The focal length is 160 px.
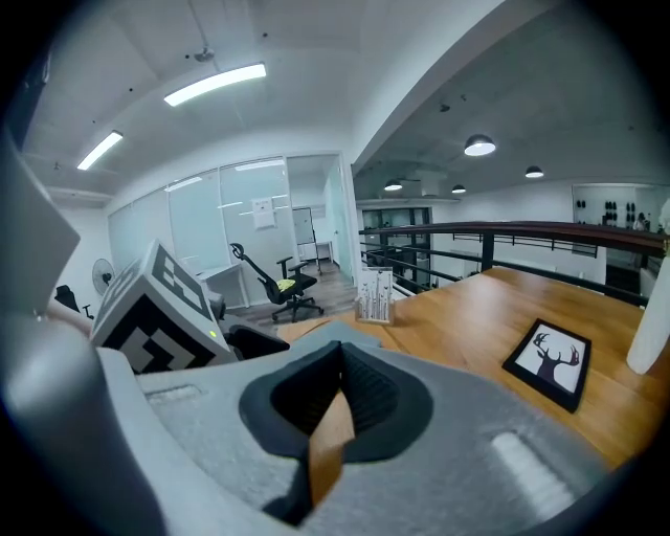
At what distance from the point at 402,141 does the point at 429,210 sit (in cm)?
348.8

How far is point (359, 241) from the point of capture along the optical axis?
2736 mm

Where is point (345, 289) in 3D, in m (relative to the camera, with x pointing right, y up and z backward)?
(0.148, -0.456, -2.835)

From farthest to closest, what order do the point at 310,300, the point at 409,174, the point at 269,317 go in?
the point at 409,174 > the point at 310,300 > the point at 269,317

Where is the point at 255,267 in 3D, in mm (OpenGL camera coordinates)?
(-908, -35, -1638)

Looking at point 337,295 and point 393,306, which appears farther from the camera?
point 337,295

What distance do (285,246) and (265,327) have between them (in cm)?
128.1

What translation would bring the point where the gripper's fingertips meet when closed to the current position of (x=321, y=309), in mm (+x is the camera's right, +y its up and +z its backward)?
(-208, -555, -1974)

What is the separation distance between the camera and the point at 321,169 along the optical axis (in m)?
2.998

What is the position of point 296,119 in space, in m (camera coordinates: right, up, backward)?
(-0.707, 2.491, -2.115)

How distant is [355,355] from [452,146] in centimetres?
563.2

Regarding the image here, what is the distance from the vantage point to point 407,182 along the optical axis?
462.6 centimetres

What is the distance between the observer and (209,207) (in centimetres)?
212.9

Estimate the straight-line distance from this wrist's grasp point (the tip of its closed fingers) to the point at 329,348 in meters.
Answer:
0.011

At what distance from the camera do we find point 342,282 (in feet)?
10.674

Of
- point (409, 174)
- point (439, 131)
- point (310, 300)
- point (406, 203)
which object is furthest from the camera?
point (406, 203)

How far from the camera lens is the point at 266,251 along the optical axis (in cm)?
244.3

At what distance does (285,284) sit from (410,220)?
573.8cm

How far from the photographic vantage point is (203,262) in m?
2.233

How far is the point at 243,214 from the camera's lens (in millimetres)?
2275

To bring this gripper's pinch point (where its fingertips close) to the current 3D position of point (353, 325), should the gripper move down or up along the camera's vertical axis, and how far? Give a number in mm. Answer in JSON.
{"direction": "down", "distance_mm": 109}

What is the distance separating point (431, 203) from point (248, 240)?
6426mm

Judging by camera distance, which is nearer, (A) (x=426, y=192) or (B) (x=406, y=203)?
(A) (x=426, y=192)

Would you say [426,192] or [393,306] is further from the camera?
[426,192]

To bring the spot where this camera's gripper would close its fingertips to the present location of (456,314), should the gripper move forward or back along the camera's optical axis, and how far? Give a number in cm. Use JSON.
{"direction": "forward", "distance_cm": 24.6}

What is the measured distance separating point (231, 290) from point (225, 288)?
4.58 inches

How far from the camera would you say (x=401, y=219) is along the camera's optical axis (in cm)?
588.1
